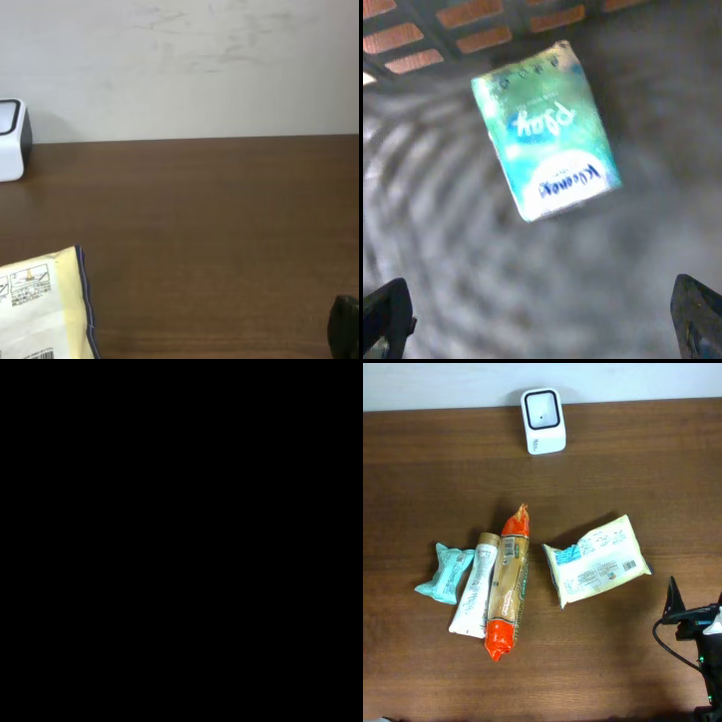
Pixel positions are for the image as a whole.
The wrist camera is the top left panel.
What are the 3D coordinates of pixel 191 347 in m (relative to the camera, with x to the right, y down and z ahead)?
(0.009, 0.131, 0.278)

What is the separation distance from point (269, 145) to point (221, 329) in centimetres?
38.4

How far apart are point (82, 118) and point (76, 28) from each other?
5.77 inches

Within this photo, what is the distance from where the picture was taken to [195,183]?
0.500 metres

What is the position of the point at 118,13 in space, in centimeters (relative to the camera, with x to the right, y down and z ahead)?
(-9.3, -25.0, 53.3)

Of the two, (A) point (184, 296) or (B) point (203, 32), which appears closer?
(A) point (184, 296)

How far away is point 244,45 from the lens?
0.566 m

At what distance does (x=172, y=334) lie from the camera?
11.35 inches

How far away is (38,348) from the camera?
0.236 metres

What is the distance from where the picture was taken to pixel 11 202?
457mm

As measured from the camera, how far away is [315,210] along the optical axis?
1.447 feet

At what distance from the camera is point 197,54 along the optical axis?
569 mm

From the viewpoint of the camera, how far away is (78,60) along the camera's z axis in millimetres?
563

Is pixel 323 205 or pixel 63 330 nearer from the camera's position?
pixel 63 330

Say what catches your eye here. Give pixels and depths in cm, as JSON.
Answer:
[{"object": "pouch", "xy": [1, 314], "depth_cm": 25.7}]

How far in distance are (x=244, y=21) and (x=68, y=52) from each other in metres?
0.277

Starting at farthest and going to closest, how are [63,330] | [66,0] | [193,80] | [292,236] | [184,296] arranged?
[193,80] > [66,0] > [292,236] > [184,296] > [63,330]

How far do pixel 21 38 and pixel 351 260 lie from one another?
21.46 inches
